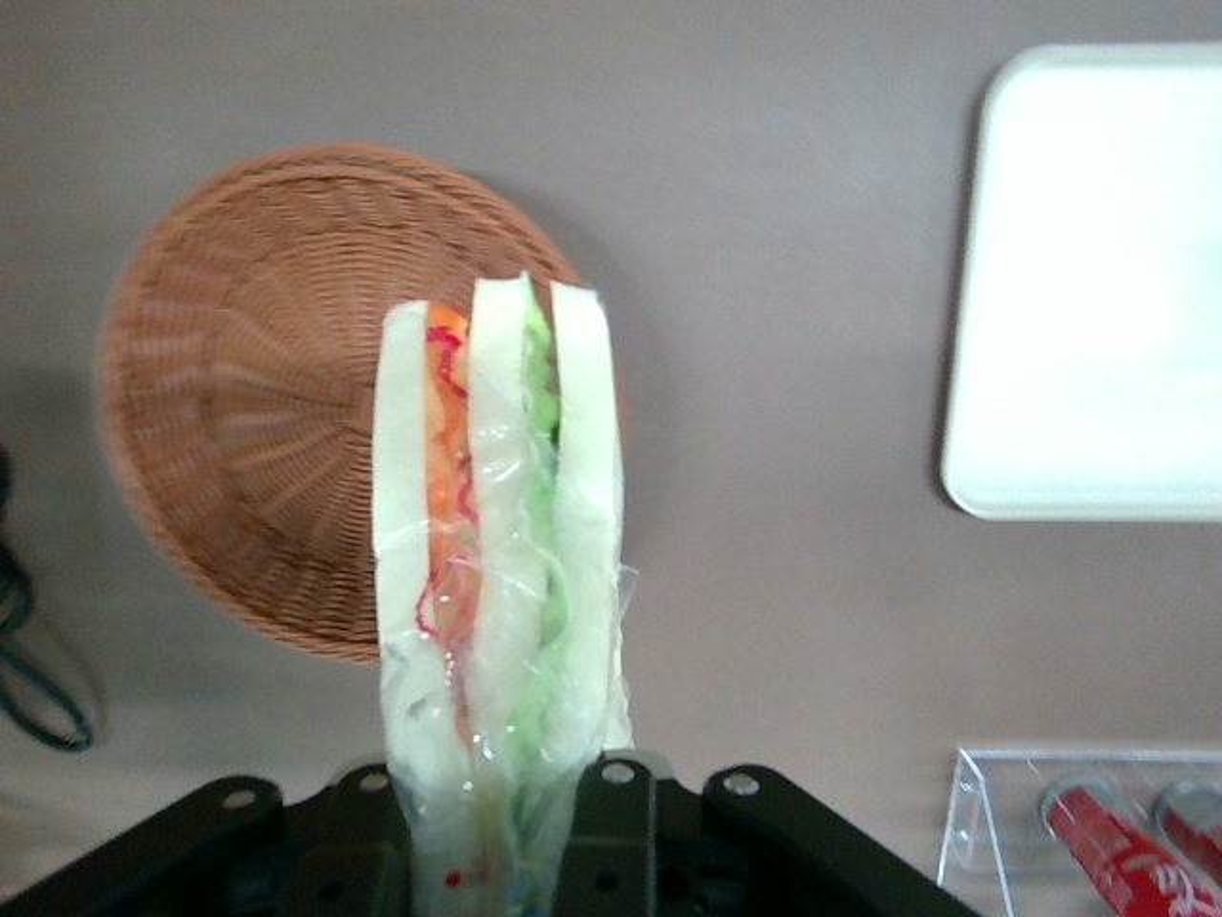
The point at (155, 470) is 4.5 cm above the tabletop.
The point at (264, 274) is 1.6 cm above the tabletop.
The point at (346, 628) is 4.5 cm above the tabletop.
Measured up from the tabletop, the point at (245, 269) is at 2.0 cm.
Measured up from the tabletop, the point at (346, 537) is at 1.6 cm.
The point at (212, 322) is 1.8 cm above the tabletop.
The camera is 45.4 cm above the tabletop.
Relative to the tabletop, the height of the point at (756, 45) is 0.0 cm.
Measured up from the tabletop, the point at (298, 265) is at 1.6 cm.
